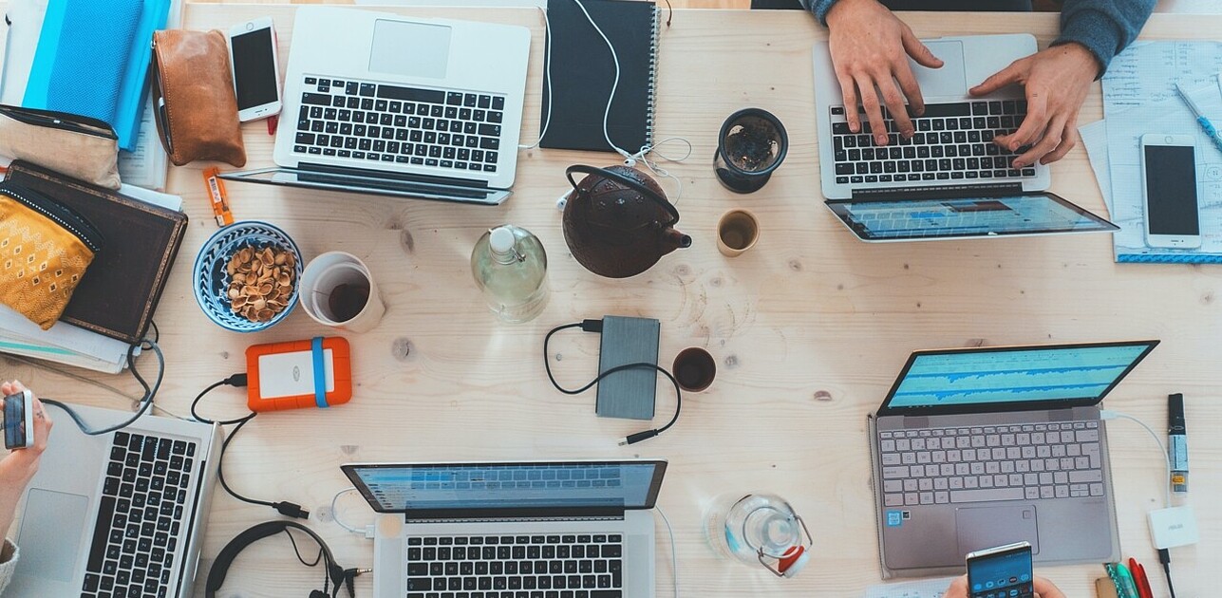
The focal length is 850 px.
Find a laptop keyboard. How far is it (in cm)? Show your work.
Location: (991, 462)
Edge pixels: (884, 468), (1101, 457)
Size in pixels = √((1101 - 884)² + (468 - 457)²) = 217 px
Actual size ≈ 27.5 cm
Depth = focal length × actual size / size in pixels = 850 × 27.5 / 217 = 107.7 cm
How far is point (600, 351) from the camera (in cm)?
109.3
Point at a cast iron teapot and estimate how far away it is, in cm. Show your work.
Location: (618, 221)
Edge pixels: (565, 174), (667, 252)
Size in pixels = √((667 - 565)² + (252 - 174)²) = 128 px
Actual size ≈ 14.6 cm
Depth = focal length × actual size / size in pixels = 850 × 14.6 / 128 = 97.0 cm
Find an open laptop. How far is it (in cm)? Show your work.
Location: (940, 157)
Edge pixels: (820, 135), (1116, 227)
Size in pixels = √((1116 - 820)² + (227 - 135)²) = 310 px
Actual size ≈ 40.8 cm
Depth = focal length × actual size / size in pixels = 850 × 40.8 / 310 = 111.9 cm
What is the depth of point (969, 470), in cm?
106.9
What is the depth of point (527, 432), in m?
1.08
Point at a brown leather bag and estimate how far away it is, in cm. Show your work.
Location: (196, 98)
Edge pixels: (179, 29), (209, 158)
Size in pixels = √((209 - 179)² + (158 - 29)²) = 132 px
Actual size ≈ 16.9 cm
Depth = focal length × actual size / size in pixels = 850 × 16.9 / 132 = 108.8 cm
